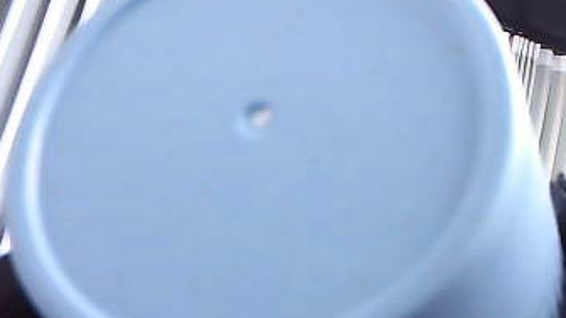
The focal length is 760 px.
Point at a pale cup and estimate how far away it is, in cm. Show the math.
Location: (266, 167)
Edge pixels: (7, 187), (548, 187)
Span in pixels = 548 − 7 = 541 px
Physical span ≈ 6.4 cm
Depth = focal length × physical span ÷ span in pixels = 760 × 6.4 ÷ 541 = 9.0 cm
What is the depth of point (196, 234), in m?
0.08
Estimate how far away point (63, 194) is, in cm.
8.7
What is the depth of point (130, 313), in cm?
7.8
